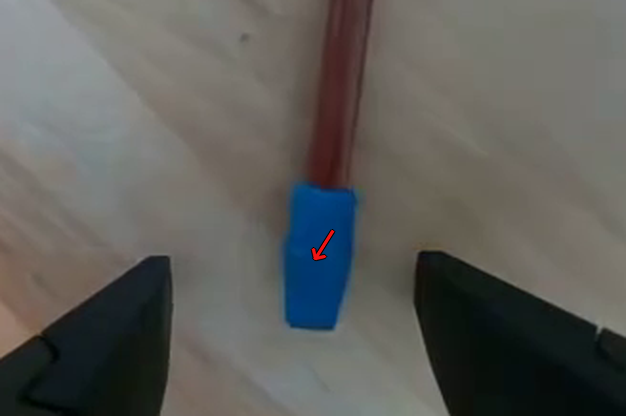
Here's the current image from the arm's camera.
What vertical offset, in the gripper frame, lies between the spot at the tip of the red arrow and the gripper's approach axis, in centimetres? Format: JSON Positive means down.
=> {"down_cm": -0.3}
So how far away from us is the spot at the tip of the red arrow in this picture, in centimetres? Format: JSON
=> {"value_cm": 10.8}
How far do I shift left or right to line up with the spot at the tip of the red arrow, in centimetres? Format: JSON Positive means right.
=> {"right_cm": 0.4}
